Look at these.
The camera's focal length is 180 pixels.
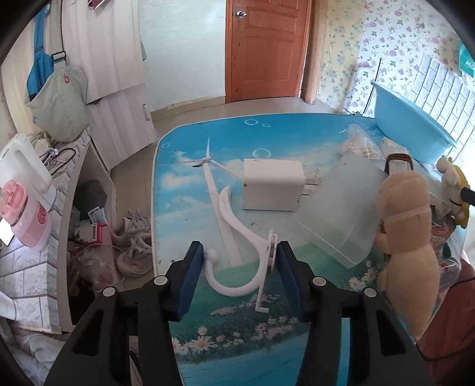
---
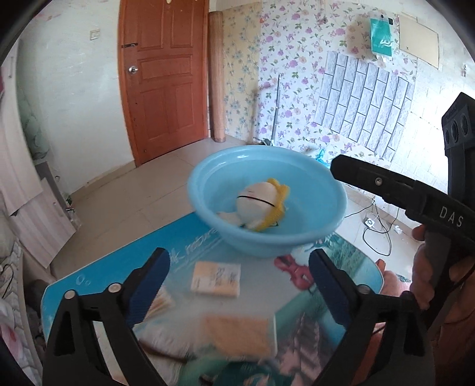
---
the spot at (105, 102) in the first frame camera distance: 56.3 cm.
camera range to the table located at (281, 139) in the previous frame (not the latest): 22.5 cm.
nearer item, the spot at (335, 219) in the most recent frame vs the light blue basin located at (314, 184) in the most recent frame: The spot at (335, 219) in the most recent frame.
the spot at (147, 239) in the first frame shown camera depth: 59.4 cm.
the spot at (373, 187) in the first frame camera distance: 12.7 cm.
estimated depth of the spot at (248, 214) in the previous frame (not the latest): 14.9 cm.
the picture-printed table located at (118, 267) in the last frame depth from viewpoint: 24.8 cm.
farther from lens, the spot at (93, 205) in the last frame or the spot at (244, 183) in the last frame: The spot at (93, 205) in the last frame.
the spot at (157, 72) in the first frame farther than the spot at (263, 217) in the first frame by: 89.9 cm.
